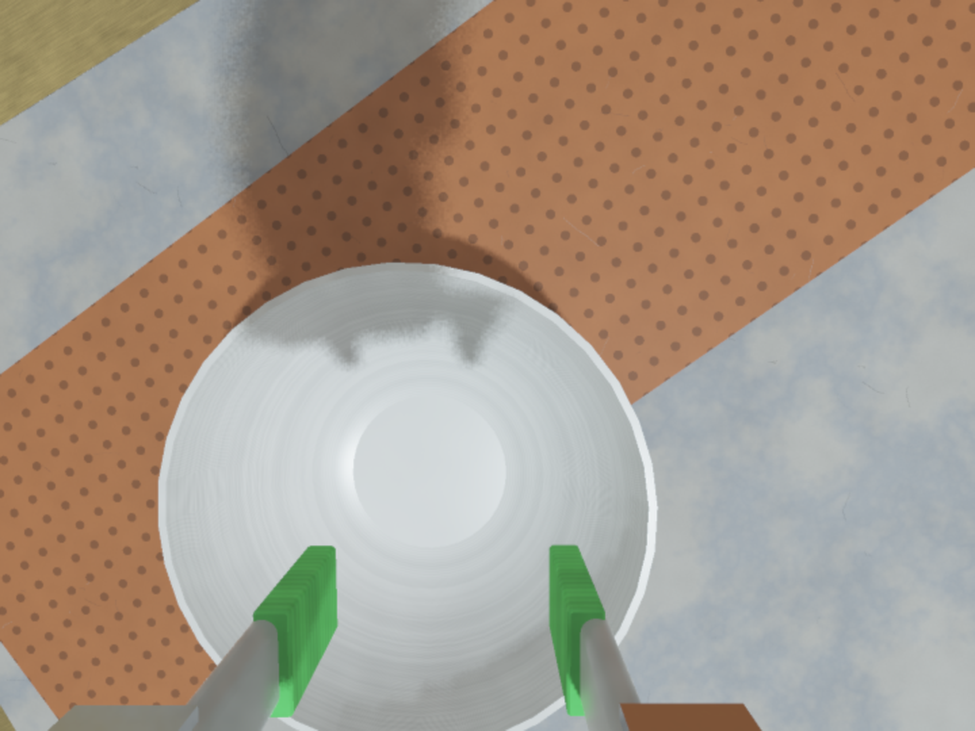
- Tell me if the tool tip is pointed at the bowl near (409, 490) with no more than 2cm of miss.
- No.
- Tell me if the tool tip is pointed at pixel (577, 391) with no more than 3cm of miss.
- No.
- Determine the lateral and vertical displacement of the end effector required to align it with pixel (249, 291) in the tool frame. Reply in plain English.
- Move 11.2cm left and 7.5cm up.
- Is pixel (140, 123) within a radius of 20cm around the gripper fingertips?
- No.
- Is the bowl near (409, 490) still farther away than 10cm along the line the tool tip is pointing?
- Yes.
